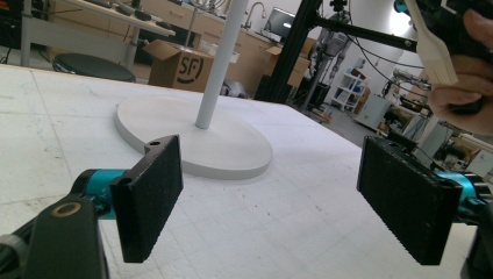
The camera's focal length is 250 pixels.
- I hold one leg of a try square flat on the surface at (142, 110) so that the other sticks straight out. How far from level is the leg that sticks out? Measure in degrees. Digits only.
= 90
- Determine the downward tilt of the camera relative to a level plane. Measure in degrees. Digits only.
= 21
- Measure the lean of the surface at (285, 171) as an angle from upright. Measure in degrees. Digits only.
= 90
